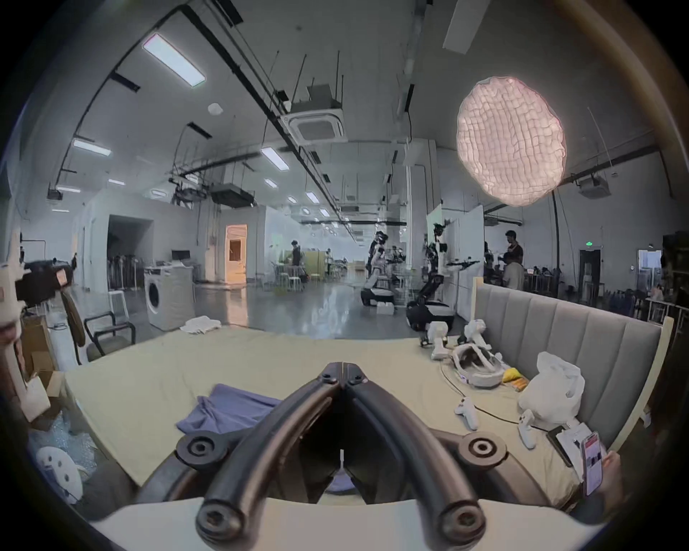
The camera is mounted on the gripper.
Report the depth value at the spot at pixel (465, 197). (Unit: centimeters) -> The spot at pixel (465, 197) sits about 639.0 cm away.
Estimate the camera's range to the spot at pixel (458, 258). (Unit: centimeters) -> Around 329.6 cm.
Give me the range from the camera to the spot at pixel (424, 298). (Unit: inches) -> Looks like 109.0 in.
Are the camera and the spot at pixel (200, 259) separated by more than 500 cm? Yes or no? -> Yes.
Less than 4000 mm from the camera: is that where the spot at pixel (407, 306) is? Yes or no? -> Yes.
